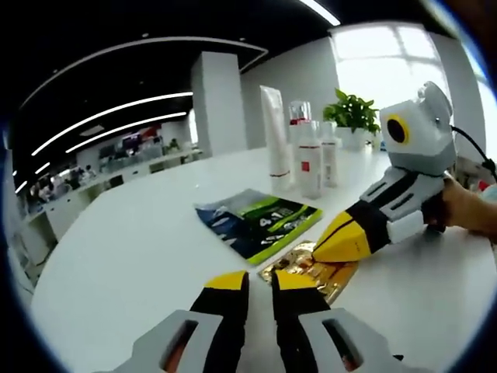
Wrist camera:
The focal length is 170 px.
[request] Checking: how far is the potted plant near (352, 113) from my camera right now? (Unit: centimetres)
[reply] It's 72.4 cm away.
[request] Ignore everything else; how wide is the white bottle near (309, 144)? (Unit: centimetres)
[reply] Somewhere near 3.6 cm.
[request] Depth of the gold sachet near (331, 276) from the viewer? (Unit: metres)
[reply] Close to 0.111 m.
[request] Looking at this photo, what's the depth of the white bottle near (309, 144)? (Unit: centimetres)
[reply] It's 22.5 cm away.
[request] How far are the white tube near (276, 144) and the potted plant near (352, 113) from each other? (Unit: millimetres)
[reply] Looks like 786 mm.
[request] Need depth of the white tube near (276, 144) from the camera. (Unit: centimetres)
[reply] Approximately 25.9 cm.
